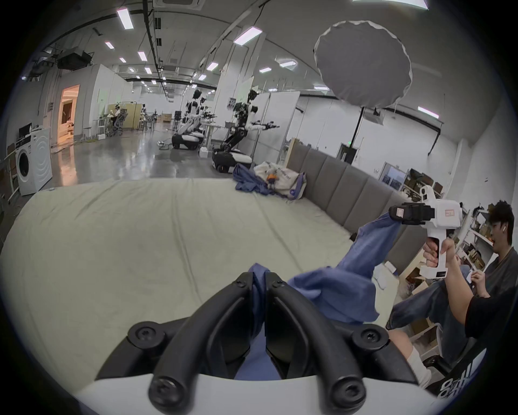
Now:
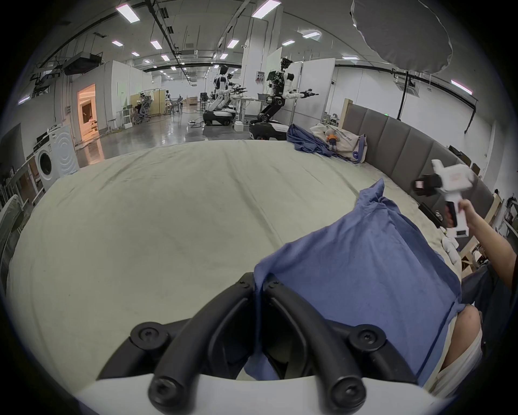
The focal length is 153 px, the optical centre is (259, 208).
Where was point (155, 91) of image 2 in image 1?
[132, 105]
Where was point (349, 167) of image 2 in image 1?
[280, 206]
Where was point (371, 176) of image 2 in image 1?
[301, 213]
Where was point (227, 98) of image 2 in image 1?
[197, 122]
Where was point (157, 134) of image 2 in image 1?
[128, 150]
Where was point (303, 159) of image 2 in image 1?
[239, 199]
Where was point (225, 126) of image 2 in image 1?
[191, 150]
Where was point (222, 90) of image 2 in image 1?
[192, 114]
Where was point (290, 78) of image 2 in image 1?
[254, 110]
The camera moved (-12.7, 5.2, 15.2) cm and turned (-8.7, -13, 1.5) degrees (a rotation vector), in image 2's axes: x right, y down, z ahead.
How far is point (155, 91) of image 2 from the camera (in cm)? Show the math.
Same point in image 1: (132, 105)
Lens distortion: too large to triangulate
Depth by eye ≈ 424.2 cm
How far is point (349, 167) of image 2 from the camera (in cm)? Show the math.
Same point in image 1: (280, 206)
Lens distortion: too large to triangulate
Depth by eye ≈ 66.7 cm
